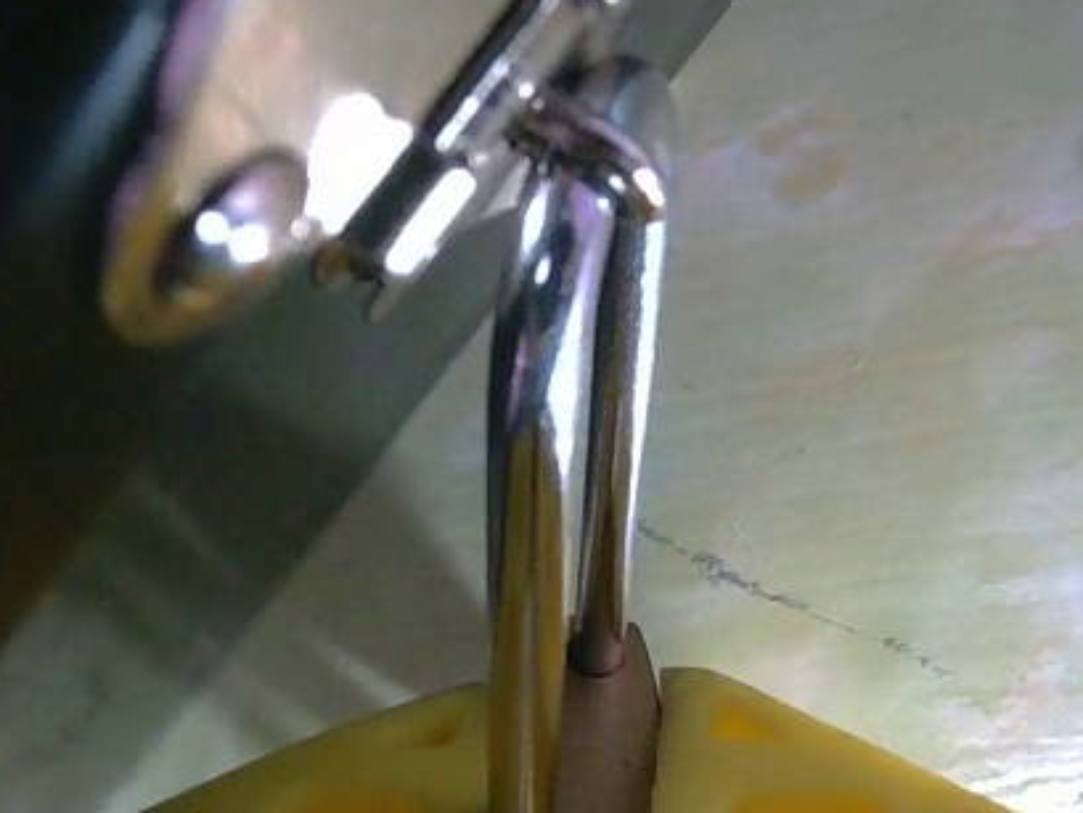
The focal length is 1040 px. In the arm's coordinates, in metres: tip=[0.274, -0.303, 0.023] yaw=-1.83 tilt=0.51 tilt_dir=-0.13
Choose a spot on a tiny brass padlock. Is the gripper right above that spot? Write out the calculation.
Tiny brass padlock: at (605, 771)
Spot straight below the gripper: (573, 671)
Gap right in the picture ~ 0.004 m
Gap up in the picture ~ -0.001 m
Picture right, in the arm's axes = (cos(yaw), sin(yaw)) = (cos(-1.83), sin(-1.83)) = (-0.256, -0.967)
Picture up, in the arm's axes = (-sin(yaw), cos(yaw)) = (0.967, -0.256)
Move = gap right * picture right + gap up * picture up = 0.004 * (-0.256, -0.967) + (-0.001) * (0.967, -0.256) = (-0.002, -0.004) m
Goal = tip + move = (0.274, -0.303) + (-0.002, -0.004) = (0.272, -0.307) m
Distance to move = sqrt((-0.002)**2 + (-0.004)**2) = 0.004 m
Lined up (within 0.02 m)? 0.004 < 0.02, so yes
